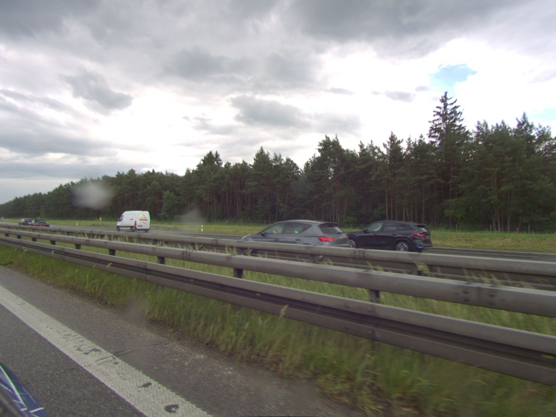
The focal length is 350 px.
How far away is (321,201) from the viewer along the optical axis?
63.0 metres

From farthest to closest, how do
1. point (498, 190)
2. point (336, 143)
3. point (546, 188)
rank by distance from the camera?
point (336, 143) > point (498, 190) > point (546, 188)

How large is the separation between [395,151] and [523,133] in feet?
49.9

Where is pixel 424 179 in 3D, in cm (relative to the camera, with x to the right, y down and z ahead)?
(1931, -367, 4525)

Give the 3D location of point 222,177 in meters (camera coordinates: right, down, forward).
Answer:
(-11.48, -6.24, 72.67)

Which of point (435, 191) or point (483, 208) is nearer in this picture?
point (483, 208)

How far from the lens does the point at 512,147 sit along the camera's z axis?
130ft

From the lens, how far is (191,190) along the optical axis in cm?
7983

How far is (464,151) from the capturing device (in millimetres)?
48805

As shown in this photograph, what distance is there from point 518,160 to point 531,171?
229 centimetres

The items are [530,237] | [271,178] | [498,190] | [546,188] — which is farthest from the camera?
[271,178]

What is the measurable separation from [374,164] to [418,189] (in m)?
7.13

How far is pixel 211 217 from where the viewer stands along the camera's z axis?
78.7 m

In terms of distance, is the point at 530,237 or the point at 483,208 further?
the point at 483,208

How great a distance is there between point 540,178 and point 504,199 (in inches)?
338

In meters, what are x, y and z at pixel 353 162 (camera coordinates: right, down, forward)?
(11.68, -6.90, 53.37)

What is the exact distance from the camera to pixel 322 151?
58.4 metres

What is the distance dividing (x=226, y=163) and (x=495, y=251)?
255ft

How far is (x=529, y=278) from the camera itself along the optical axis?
4.55 metres

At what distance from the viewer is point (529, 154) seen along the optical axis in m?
40.9

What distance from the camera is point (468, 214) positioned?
41402mm

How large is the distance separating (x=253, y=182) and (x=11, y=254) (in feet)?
187

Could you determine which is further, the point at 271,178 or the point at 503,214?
the point at 271,178
